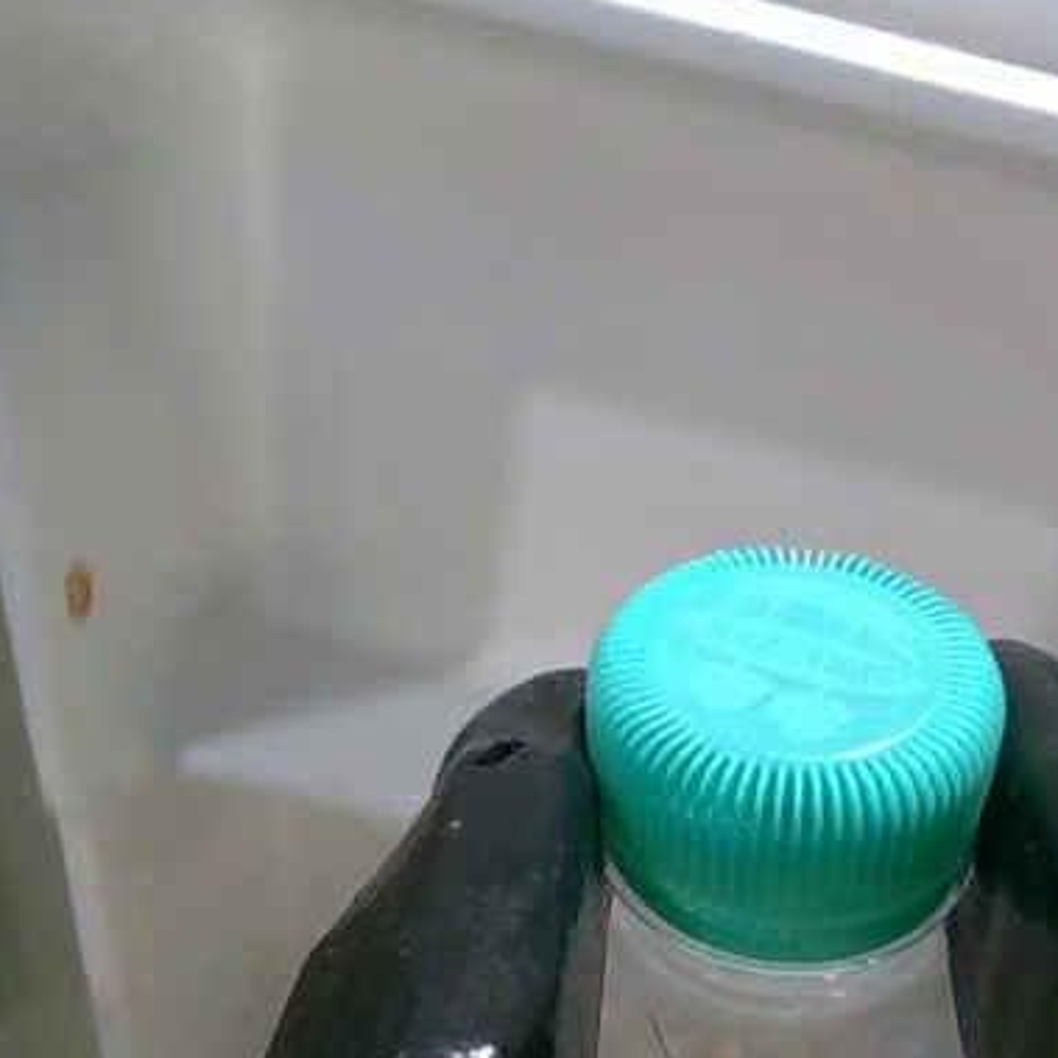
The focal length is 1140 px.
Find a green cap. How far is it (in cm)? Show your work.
Position in the image: (796, 710)
Edge pixels: (589, 737), (989, 774)
Span in pixels = √((989 − 589)² + (774 − 737)²) = 402 px
Physical span ≈ 2.8 cm
Distance from the camera = focal length × physical span / span in pixels = 1140 × 2.8 / 402 = 7.9 cm
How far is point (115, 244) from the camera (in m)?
0.26
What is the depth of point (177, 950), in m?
0.37
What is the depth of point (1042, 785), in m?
0.08
